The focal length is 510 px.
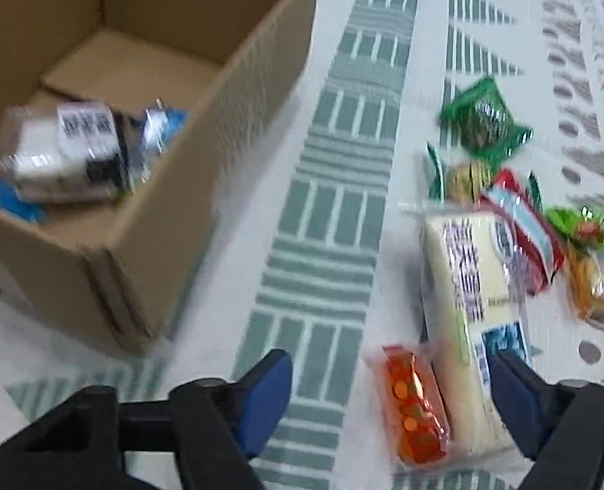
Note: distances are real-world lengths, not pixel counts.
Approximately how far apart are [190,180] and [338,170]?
0.129 m

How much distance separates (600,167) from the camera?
340 millimetres

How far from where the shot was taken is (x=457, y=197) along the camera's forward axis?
27.8cm

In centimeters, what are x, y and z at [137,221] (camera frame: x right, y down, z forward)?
(-5.0, -0.7, 14.8)

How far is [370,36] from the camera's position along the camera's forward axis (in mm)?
374

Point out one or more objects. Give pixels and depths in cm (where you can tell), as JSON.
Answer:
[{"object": "long pale cake pack", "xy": [465, 301], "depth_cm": 21.5}, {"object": "red wrapper", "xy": [520, 226]}, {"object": "orange bar", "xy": [414, 407], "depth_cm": 20.8}, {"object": "open cardboard box", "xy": [236, 69], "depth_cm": 18.4}, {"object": "patterned-cloth desk", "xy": [468, 7], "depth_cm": 42.2}]

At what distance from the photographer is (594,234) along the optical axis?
0.279 meters

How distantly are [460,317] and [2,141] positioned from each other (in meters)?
0.254

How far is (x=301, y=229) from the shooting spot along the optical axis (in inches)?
10.63

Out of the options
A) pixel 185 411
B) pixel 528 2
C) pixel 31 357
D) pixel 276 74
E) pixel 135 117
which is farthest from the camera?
pixel 528 2

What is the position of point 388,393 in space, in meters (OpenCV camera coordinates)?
(0.037, 0.066, 0.215)

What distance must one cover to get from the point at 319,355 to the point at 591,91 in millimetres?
349

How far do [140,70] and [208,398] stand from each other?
264mm

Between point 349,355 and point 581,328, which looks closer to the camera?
point 349,355

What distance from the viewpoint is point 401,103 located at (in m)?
0.335

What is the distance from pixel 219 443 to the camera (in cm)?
7.9

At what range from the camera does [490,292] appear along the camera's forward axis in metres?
0.218

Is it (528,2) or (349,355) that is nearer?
(349,355)
